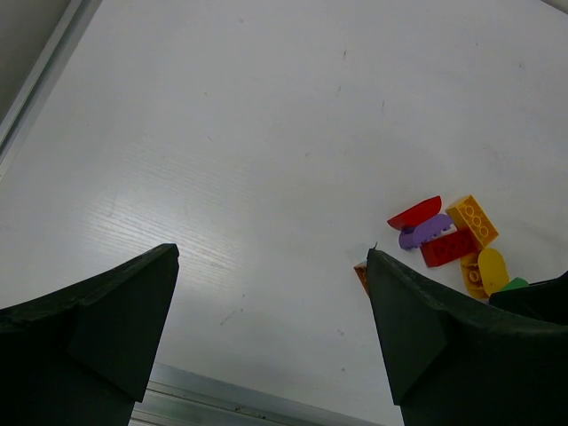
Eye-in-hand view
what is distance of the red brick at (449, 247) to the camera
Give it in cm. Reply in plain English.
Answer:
Approximately 42.4 centimeters.
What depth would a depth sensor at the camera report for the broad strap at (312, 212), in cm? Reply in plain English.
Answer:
The camera can't see the broad strap from here.
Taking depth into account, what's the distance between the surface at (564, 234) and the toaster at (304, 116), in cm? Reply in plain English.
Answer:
I don't see any toaster in this image.
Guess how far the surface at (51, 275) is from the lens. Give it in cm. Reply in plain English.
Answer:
The camera is 33.9 centimeters from the surface at (51, 275).
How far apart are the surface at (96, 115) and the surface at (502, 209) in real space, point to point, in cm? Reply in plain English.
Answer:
Best guess: 52.6 centimeters.
